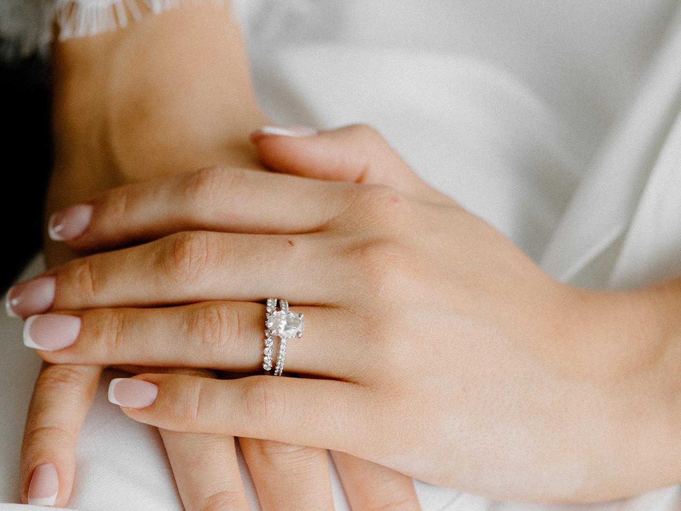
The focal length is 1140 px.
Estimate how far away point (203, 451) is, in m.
0.29
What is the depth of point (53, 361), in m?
0.31
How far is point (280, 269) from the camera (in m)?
0.30
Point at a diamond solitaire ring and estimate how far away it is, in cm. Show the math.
Pixel: (281, 331)
Opposite edges: (275, 374), (285, 300)
Size in pixels = sqrt((285 - 275)**2 + (374 - 300)**2) = 75 px
Actual size ~ 1.9 cm
Distance = focal length * actual size / size in pixels = 1140 * 1.9 / 75 = 28.9 cm
